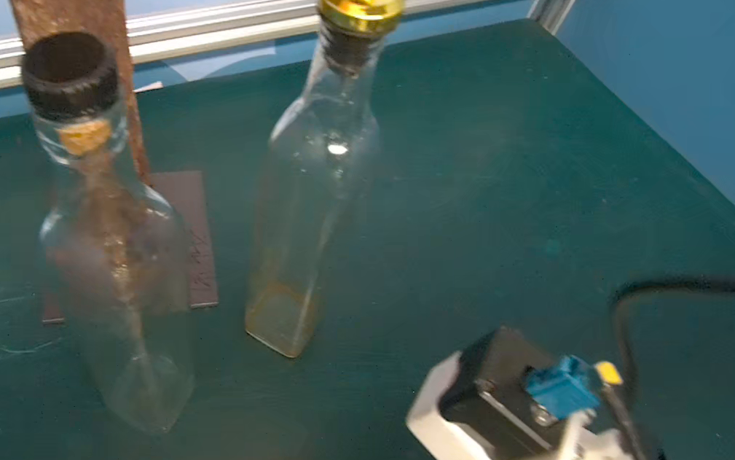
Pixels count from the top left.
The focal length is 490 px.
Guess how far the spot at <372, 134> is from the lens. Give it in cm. 25.3 centimetres
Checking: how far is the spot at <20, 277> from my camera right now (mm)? 349 millimetres
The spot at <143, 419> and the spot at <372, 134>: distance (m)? 0.225 metres
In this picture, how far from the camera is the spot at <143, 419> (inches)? 11.8 inches
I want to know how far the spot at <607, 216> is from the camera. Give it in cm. 56.1 centimetres
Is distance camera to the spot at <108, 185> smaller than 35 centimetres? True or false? true
